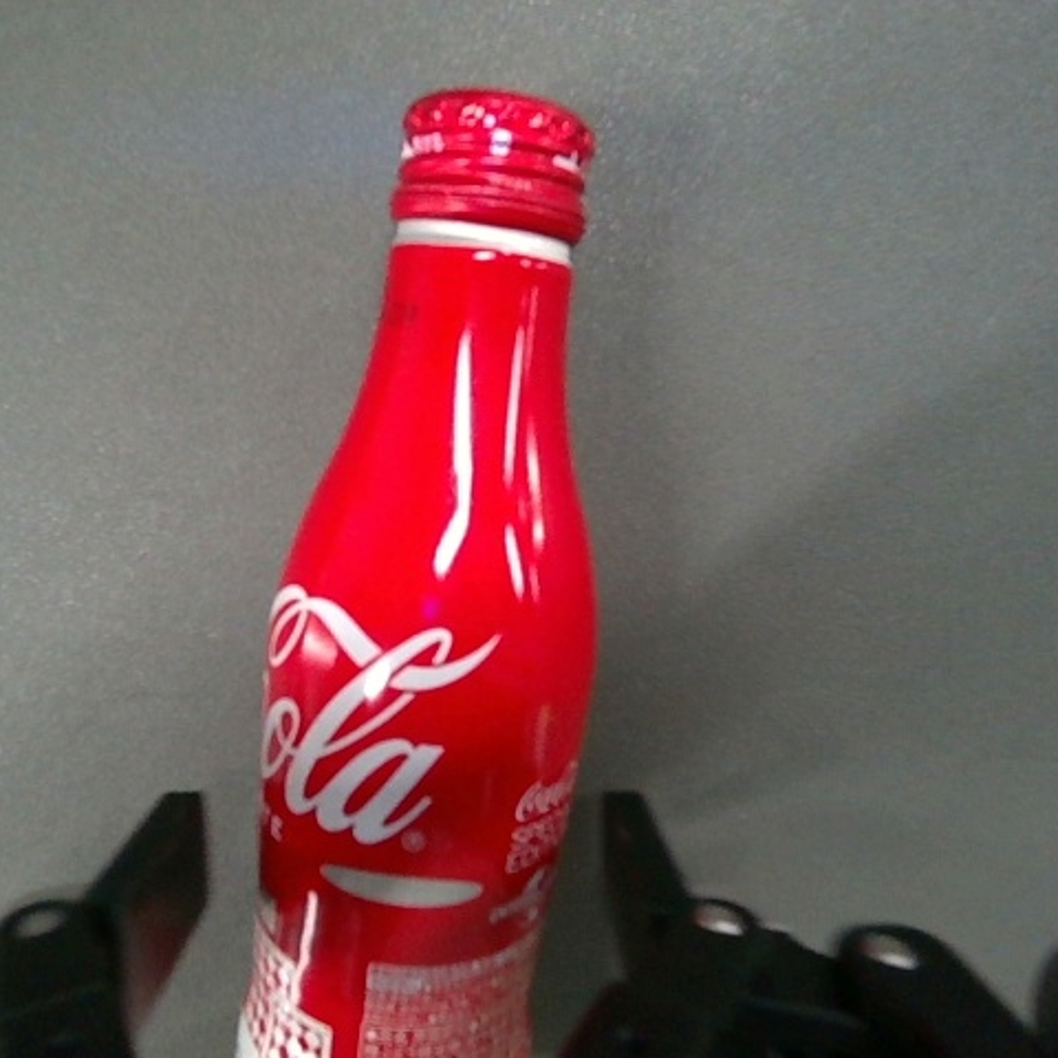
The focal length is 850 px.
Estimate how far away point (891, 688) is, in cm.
16.0
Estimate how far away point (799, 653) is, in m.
0.16
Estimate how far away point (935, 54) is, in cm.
14.2
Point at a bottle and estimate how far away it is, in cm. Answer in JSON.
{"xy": [428, 677], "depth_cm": 11.2}
